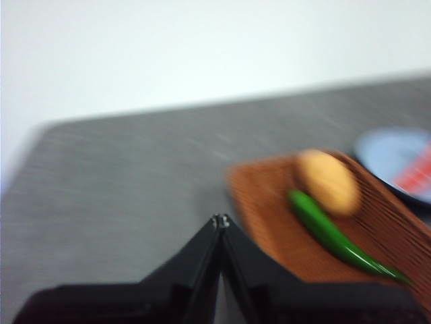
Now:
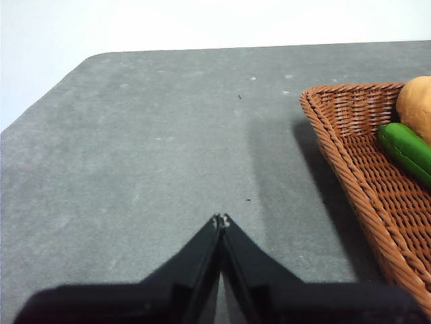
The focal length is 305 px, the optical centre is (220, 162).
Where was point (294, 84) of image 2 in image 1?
[227, 145]
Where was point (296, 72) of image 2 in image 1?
[229, 131]
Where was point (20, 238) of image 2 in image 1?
out of view
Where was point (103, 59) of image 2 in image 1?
[58, 132]
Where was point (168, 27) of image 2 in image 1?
[116, 98]
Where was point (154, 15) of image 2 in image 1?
[102, 90]
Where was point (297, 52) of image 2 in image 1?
[230, 110]
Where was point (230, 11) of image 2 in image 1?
[169, 81]
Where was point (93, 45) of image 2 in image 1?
[48, 120]
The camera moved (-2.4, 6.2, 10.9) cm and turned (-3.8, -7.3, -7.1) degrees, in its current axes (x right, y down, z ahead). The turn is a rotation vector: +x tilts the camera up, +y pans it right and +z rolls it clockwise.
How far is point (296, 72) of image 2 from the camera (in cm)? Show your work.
Match in image 1: (229, 131)
Lens distortion: small
Without the rotation = (229, 131) rotated by (3.8, 7.3, 7.1) degrees = (274, 114)
Parallax in y = 114 − 72 = 42 px
Pixels from centre = 114 − 162 = -48 px
Depth = (focal length × move down − pixels from centre × move ahead) ÷ parallax = (305 × 6.2 − (-48) × 10.9) ÷ 42 = (1891 − (-523.2)) ÷ 42 = 2414.2 ÷ 42 = 57.5 cm
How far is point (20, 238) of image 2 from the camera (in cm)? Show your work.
Match in image 1: out of view, so can't triangulate
Depth by eye ≈ 27.3 cm
